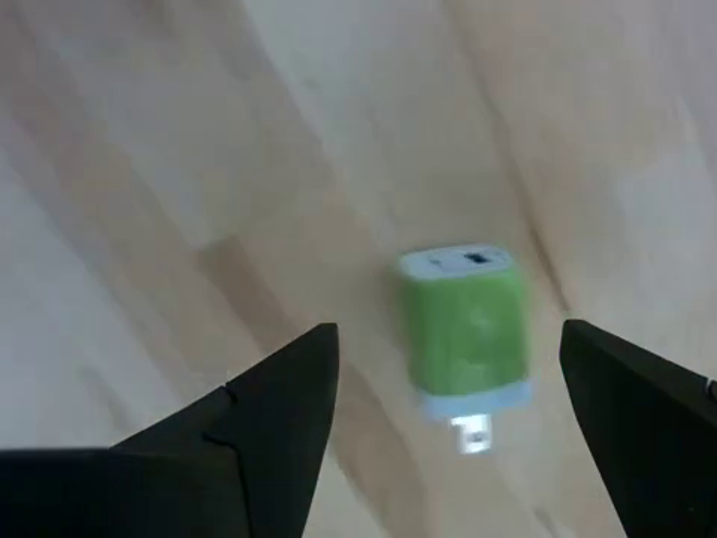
### how far forward along the approach axis is the green USB wall charger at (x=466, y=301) relative to the finger tips
Answer in centimeters.
1.0 cm.

### what's the in-plane offset to the green USB wall charger from the tool tip's line
Answer in centimeters.
0.1 cm right; 0.8 cm up.

